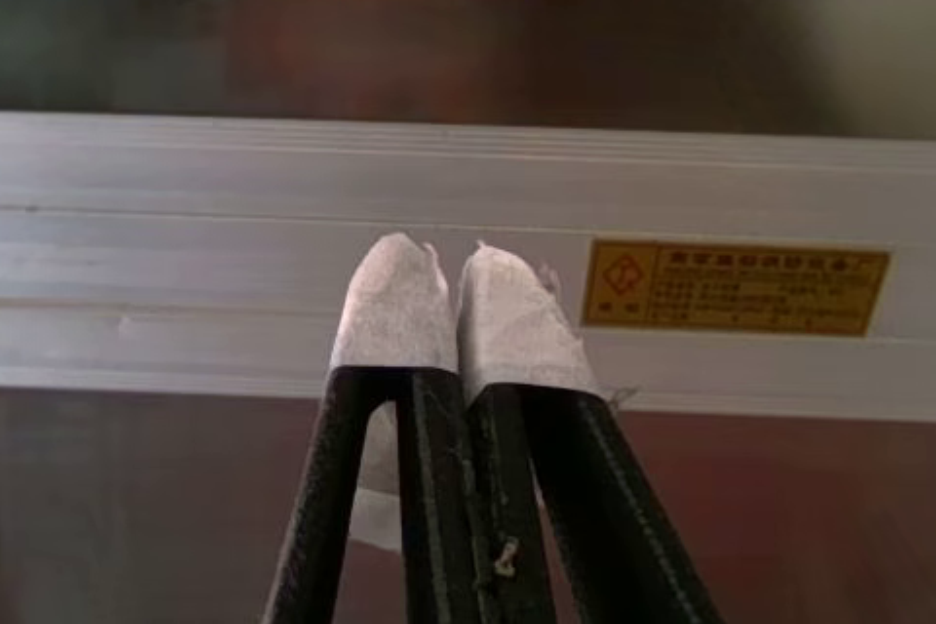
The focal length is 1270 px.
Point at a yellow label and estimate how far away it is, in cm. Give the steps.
Pixel: (732, 285)
Edge pixels: (587, 281), (877, 295)
Apparent span = sqrt((877 - 587)^2 + (295 - 281)^2) = 290 px
Actual span ≈ 9.1 cm
Depth = focal length * actual span / apparent span = 1270 * 9.1 / 290 = 39.9 cm
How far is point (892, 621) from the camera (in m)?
0.495
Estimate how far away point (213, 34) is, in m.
0.364
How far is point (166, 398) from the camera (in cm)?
45.1
